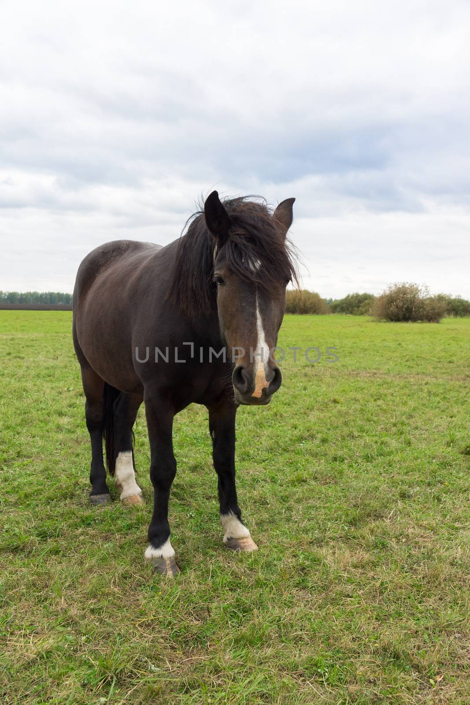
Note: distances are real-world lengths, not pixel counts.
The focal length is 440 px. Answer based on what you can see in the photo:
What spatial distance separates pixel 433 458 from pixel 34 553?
14.4ft

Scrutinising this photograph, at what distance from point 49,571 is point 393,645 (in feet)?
7.04

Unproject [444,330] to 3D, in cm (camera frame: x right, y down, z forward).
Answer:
(1295, -137, 2733)

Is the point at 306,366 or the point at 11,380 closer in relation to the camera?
the point at 11,380

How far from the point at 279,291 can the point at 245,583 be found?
1863 millimetres

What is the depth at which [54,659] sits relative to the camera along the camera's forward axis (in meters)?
2.17

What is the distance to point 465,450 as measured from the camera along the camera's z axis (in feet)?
18.3

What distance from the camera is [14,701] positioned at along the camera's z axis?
6.37 ft

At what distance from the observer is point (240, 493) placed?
4328 millimetres

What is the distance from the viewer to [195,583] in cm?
281

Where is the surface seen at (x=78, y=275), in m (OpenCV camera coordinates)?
(-1.76, -0.87, 4.96)

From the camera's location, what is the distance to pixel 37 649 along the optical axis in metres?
2.20

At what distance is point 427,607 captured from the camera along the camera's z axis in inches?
103

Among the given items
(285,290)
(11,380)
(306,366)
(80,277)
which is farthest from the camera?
(306,366)

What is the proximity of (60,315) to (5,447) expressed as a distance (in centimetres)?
3761

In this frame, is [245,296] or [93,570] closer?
[245,296]

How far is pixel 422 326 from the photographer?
107 feet

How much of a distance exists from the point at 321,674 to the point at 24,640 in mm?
1511

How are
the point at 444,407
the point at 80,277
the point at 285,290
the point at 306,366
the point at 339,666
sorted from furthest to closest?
the point at 306,366 → the point at 444,407 → the point at 80,277 → the point at 285,290 → the point at 339,666

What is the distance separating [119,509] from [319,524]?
1.77 metres

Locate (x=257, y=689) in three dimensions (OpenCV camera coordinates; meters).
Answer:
(0.10, 1.52, 2.00)

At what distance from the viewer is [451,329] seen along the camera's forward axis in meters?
27.7

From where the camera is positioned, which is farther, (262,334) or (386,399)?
(386,399)
